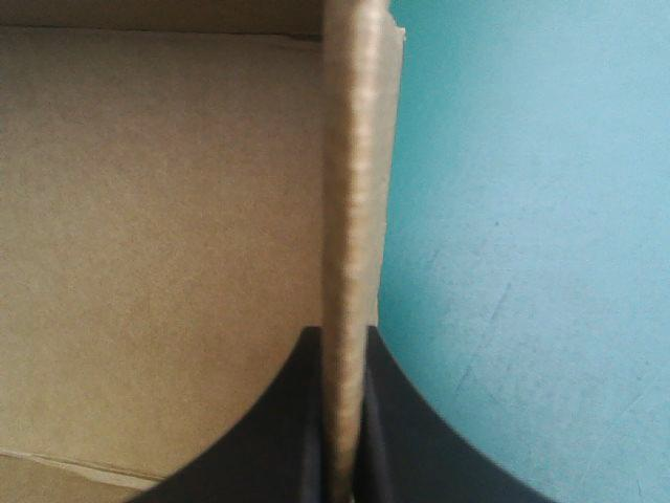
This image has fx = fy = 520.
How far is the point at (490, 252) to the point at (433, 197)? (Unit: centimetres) 4.9 centimetres.
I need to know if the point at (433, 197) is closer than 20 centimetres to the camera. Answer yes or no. No.
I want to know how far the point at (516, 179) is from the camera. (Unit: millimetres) 326 millimetres.
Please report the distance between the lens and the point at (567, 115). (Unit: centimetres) 33.1 centimetres.
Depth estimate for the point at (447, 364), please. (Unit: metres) 0.303 metres.
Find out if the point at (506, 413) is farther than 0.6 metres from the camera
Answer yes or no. No.
